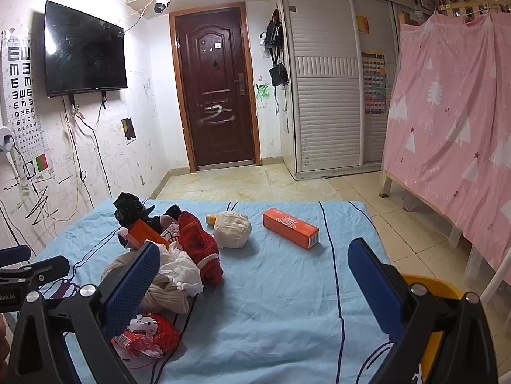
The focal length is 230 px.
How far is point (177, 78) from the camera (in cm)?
233.8
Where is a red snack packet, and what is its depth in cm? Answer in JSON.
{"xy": [147, 334], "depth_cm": 15.2}
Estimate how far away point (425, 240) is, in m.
1.17
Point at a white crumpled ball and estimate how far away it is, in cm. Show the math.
Pixel: (232, 229)
Edges: (214, 227), (249, 233)
Apparent span = √((249 − 214)² + (233 − 227)²) = 36 px
Actual span ≈ 4.9 cm
Depth = focal length × actual span ÷ apparent span = 230 × 4.9 ÷ 36 = 31.3 cm
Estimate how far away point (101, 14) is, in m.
1.05
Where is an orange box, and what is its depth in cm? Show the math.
Pixel: (291, 227)
Edges: (285, 238), (295, 216)
Apparent span = √((295 − 285)² + (238 − 216)²) = 24 px
Actual span ≈ 3.4 cm
Depth = focal length × actual span ÷ apparent span = 230 × 3.4 ÷ 24 = 32.6 cm
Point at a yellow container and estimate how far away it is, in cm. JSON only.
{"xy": [432, 285], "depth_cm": 28.8}
